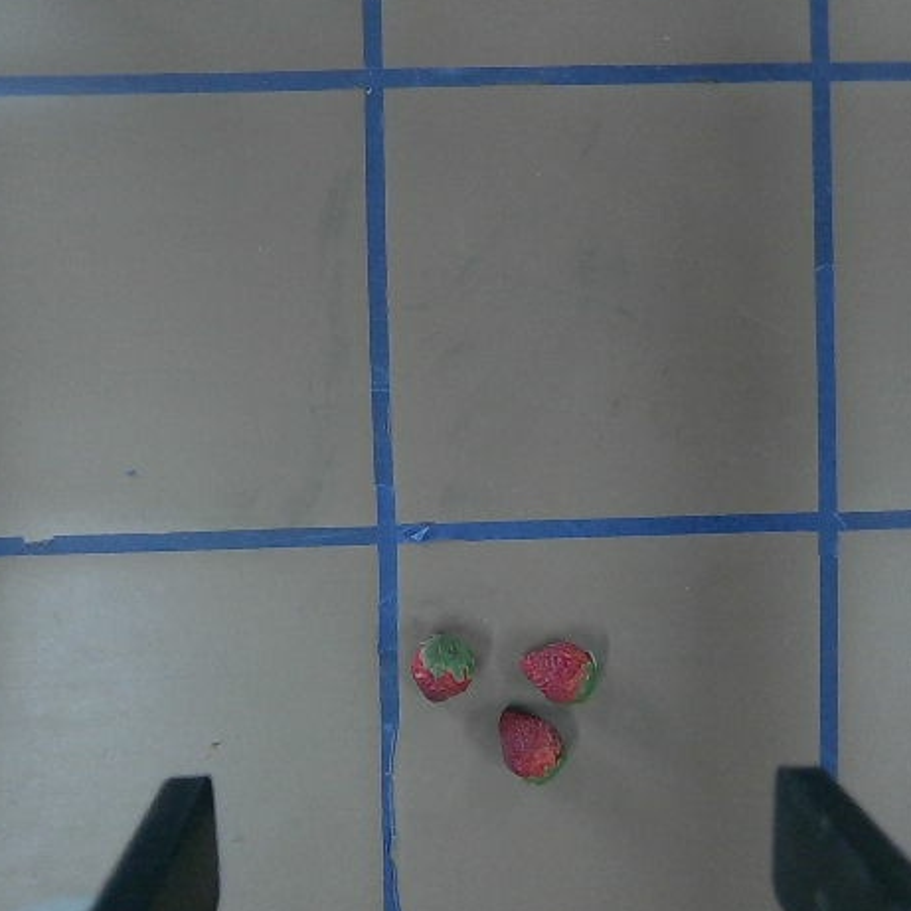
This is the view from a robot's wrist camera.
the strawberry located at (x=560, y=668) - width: 3 cm
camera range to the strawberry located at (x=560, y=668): 46 cm
